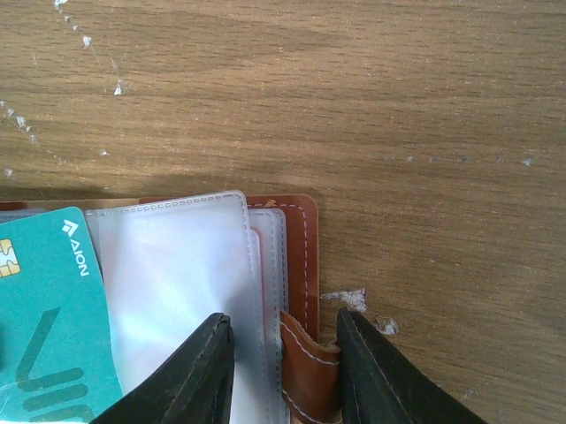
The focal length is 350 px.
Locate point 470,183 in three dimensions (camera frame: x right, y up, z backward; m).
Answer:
(0.050, 0.008, -0.092)

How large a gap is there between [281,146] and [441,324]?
0.068m

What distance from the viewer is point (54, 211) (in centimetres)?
10.5

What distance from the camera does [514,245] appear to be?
9.0 cm

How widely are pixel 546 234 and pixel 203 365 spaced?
0.090 metres

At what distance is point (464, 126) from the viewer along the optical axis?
3.62 inches

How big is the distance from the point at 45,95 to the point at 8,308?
0.240 feet

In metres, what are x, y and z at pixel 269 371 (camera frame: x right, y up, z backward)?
(-0.004, -0.043, -0.094)

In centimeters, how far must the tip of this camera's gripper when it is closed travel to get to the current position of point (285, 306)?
0.7

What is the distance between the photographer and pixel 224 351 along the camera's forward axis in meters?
0.086

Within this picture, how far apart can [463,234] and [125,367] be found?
10.6 centimetres

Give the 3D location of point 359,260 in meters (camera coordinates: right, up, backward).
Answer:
(0.022, -0.013, -0.100)

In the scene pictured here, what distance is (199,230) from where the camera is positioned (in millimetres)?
95

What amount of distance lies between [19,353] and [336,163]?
0.366 ft

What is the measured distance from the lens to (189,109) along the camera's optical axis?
11.0 cm

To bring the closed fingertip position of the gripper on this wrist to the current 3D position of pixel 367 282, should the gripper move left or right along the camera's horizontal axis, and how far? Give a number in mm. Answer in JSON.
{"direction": "right", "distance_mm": 23}

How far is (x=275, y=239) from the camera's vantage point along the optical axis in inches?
3.74

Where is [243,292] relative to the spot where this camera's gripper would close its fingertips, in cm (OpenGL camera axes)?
(-1.2, 1.1, 0.2)

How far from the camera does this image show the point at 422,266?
9.6cm

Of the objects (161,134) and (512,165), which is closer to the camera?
(512,165)

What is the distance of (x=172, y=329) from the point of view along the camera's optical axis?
3.94 inches

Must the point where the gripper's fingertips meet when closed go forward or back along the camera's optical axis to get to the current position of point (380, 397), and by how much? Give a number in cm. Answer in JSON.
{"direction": "back", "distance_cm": 3.3}

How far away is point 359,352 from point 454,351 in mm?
37
